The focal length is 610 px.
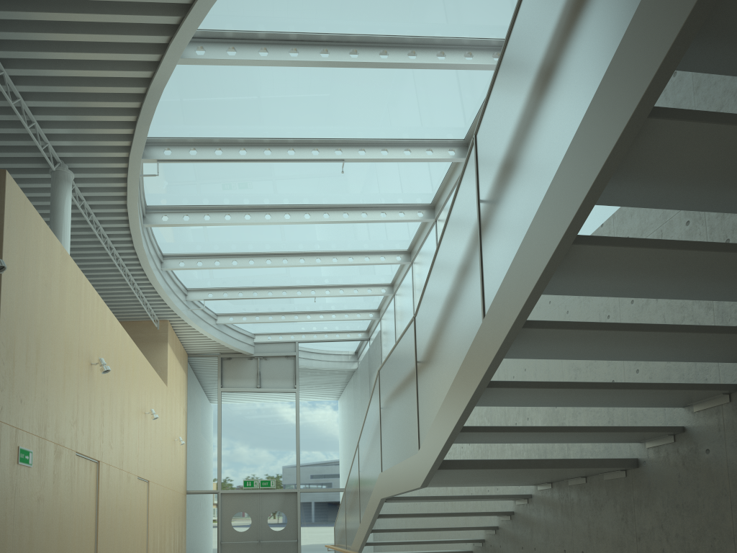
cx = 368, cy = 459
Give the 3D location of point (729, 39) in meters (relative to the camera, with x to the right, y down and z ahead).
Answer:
(1.01, -1.18, 1.71)

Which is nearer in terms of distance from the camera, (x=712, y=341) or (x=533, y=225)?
(x=533, y=225)

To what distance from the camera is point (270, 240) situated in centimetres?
1049

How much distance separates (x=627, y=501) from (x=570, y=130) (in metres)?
3.03

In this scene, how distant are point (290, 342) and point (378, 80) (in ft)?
31.9

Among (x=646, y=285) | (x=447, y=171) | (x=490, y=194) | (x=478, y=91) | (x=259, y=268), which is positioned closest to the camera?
(x=646, y=285)

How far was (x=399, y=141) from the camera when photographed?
310 inches

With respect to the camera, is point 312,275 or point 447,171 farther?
point 312,275

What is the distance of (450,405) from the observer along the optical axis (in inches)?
138

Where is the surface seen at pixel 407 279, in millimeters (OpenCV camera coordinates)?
(748, -3493, 11880)

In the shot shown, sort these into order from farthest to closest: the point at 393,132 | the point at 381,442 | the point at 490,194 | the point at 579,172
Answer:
the point at 393,132
the point at 381,442
the point at 490,194
the point at 579,172

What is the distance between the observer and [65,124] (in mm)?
6272

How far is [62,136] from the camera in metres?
6.47

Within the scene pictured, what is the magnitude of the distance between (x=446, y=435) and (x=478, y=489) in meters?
4.27

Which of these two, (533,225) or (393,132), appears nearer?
(533,225)

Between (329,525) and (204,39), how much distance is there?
37.5 feet

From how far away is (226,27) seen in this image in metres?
5.77

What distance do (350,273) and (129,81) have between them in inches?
267

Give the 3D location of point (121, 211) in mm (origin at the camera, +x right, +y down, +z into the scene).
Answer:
(-3251, -3272, 8063)

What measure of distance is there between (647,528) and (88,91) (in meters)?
6.23

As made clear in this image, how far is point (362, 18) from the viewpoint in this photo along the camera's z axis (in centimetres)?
583

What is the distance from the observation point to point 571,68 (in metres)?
2.10

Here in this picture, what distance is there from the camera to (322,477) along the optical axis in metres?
15.9
